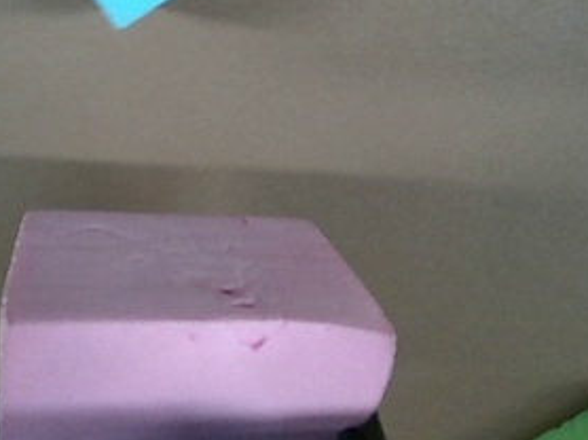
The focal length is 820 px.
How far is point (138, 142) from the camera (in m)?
0.25
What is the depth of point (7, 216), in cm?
25.3
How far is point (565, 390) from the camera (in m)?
0.28
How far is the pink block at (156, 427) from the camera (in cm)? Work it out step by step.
Actual span ~ 5.4 cm
Edges: (0, 427), (338, 429)
Span in the image = sqrt((338 - 0)**2 + (429 - 427)**2) = 338 px
Distance = focal length * actual span / span in the image = 820 * 5.4 / 338 = 13.1 cm
